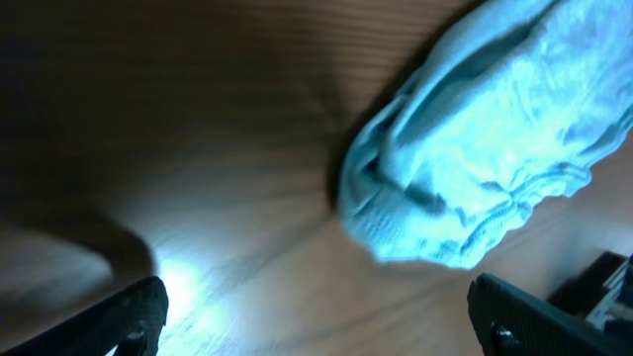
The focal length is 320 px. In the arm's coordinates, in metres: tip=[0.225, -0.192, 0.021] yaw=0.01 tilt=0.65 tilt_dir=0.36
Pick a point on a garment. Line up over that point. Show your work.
Garment: at (489, 136)
Going straight down, the gripper lands at: (264, 249)
Gap right in the picture ≈ 0.124 m
Gap up in the picture ≈ 0.037 m
Picture right, in the arm's axes = (cos(yaw), sin(yaw)) = (cos(0.01), sin(0.01)) = (1.000, 0.010)
Picture up, in the arm's axes = (-sin(yaw), cos(yaw)) = (-0.010, 1.000)
Move = gap right × picture right + gap up × picture up = 0.124 × (1.000, 0.010) + 0.037 × (-0.010, 1.000) = (0.124, 0.038) m
New position = tip + move = (0.225, -0.192) + (0.124, 0.038) = (0.349, -0.154) m
Length of the move = √(0.124² + 0.038²) = 0.130 m
Already lined up (within 0.02 m)? 0.130 ≥ 0.02, so no
